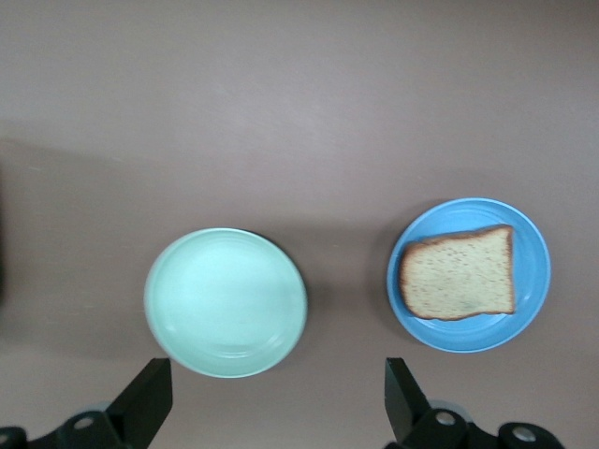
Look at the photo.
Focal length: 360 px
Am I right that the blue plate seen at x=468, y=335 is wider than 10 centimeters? yes
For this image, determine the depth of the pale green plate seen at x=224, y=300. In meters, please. roughly 0.472 meters
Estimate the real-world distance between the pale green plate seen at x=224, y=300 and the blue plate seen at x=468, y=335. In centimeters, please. roughly 31.9 centimeters
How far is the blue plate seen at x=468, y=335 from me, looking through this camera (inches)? roughly 18.3 inches
